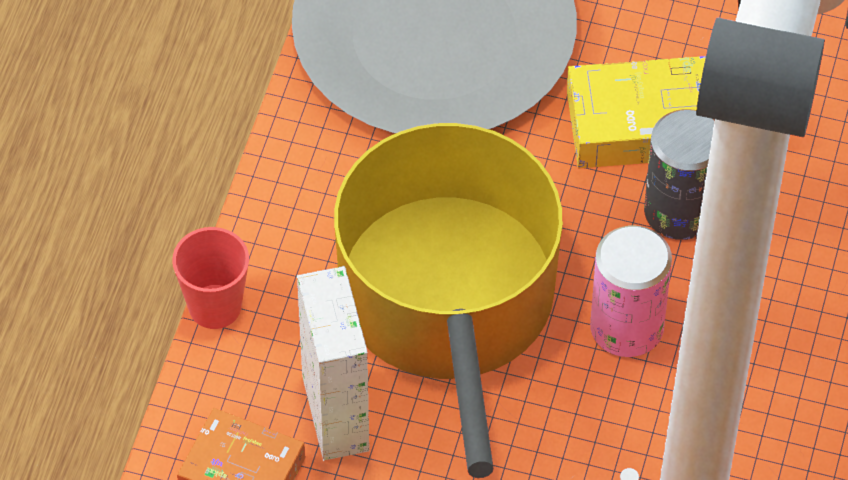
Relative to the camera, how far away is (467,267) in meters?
3.143

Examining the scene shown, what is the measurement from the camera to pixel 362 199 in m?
3.120

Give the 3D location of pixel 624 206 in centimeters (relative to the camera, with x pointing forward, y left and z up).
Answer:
(318.4, -18.4, 3.1)

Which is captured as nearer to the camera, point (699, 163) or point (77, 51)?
point (699, 163)

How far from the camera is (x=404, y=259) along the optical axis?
3.147m

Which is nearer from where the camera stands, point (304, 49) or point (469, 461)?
point (469, 461)

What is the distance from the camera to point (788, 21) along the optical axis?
7.828 ft

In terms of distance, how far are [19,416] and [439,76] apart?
34.75 inches

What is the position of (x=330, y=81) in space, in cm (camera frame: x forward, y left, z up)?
(323.6, 8.7, 14.8)

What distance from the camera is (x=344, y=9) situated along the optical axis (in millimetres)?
3296

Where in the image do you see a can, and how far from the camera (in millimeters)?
[677, 173], 3071 millimeters

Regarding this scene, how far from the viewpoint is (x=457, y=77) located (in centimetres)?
325.7

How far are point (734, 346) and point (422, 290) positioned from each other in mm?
628

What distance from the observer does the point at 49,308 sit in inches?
157.24

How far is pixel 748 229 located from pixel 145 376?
1598 mm

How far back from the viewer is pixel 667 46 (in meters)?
3.282

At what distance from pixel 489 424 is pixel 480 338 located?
8.2 cm

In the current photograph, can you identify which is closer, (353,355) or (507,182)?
(353,355)
